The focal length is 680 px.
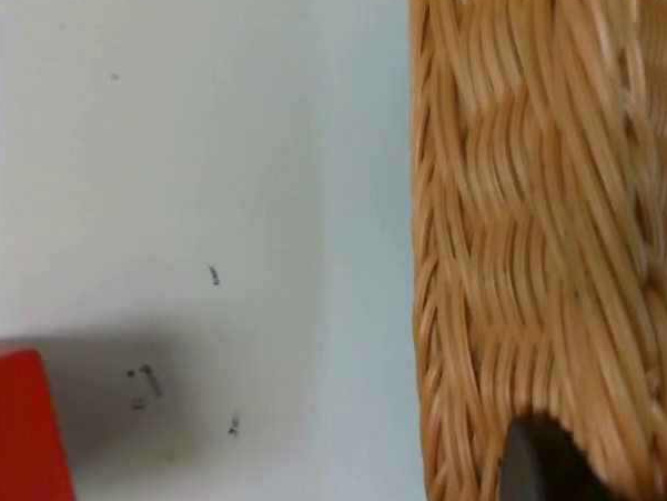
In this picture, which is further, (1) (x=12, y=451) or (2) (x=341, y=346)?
(2) (x=341, y=346)

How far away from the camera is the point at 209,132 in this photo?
256 millimetres

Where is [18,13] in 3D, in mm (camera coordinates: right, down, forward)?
(-99, -74, 218)

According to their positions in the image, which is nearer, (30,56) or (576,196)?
(576,196)

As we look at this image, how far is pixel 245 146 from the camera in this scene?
0.266 m

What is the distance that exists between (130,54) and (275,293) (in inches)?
3.98

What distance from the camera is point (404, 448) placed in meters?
0.304

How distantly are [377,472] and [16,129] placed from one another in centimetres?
19.5

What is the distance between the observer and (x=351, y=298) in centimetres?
29.2

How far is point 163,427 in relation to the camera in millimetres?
234

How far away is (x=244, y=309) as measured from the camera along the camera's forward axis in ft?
0.849

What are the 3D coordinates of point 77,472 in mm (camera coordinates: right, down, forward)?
(-81, 70, 216)

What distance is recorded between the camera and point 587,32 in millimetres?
110

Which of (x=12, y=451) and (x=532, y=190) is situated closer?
(x=532, y=190)

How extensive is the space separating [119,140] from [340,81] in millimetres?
106

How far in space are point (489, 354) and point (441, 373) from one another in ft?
0.037

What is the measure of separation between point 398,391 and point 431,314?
0.189 meters

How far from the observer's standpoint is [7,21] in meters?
0.215

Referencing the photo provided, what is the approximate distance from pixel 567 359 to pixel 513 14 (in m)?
0.060

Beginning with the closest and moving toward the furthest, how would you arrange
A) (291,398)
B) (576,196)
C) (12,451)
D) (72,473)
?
(576,196)
(12,451)
(72,473)
(291,398)

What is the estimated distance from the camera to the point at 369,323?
0.298 m

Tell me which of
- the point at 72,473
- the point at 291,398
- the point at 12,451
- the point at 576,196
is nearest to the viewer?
the point at 576,196

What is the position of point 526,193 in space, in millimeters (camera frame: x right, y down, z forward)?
(33, -10, 115)
